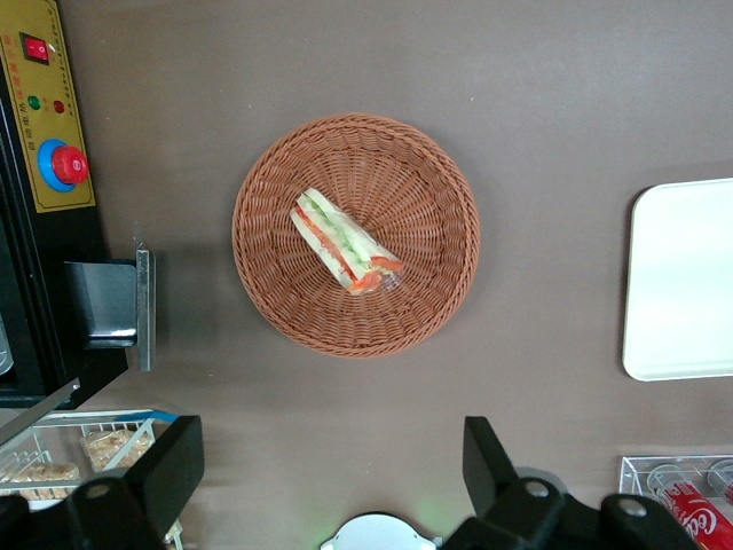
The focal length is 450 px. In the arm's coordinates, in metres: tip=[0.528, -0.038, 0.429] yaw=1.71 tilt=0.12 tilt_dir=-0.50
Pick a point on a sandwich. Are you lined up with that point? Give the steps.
Sandwich: pixel (343, 243)
Where the gripper would land: (378, 250)
Gap right in the image ≈ -0.037 m
Gap up in the image ≈ 0.008 m
Image right, in the arm's axes = (cos(yaw), sin(yaw)) = (cos(1.71), sin(1.71)) = (-0.139, 0.990)
Image up, in the arm's axes = (-sin(yaw), cos(yaw)) = (-0.990, -0.139)
Move = gap right * image right + gap up * image up = -0.037 * (-0.139, 0.990) + 0.008 * (-0.990, -0.139) = (-0.003, -0.038) m
Target = tip + move = (0.528, -0.038) + (-0.003, -0.038) = (0.525, -0.076) m
Distance to move = sqrt((-0.003)^2 + (-0.038)^2) = 0.038 m
Lined up (within 0.02 m)? 0.038 >= 0.02, so no
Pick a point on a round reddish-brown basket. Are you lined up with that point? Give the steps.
Round reddish-brown basket: pixel (426, 183)
Where the gripper would land: (378, 250)
Gap right in the image ≈ 0.056 m
Gap up in the image ≈ 0.067 m
Image right, in the arm's axes = (cos(yaw), sin(yaw)) = (cos(1.71), sin(1.71)) = (-0.139, 0.990)
Image up, in the arm's axes = (-sin(yaw), cos(yaw)) = (-0.990, -0.139)
Move = gap right * image right + gap up * image up = 0.056 * (-0.139, 0.990) + 0.067 * (-0.990, -0.139) = (-0.074, 0.046) m
Target = tip + move = (0.528, -0.038) + (-0.074, 0.046) = (0.454, 0.008) m
Distance to move = sqrt((-0.074)^2 + 0.046^2) = 0.087 m
Lined up (within 0.02 m)? 0.087 >= 0.02, so no
